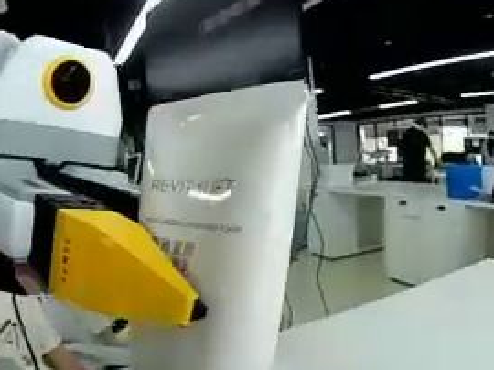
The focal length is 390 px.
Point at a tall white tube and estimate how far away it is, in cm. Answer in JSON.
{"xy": [220, 187], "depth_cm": 9.2}
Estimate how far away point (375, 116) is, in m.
5.251
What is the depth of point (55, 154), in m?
0.179
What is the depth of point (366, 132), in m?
5.316
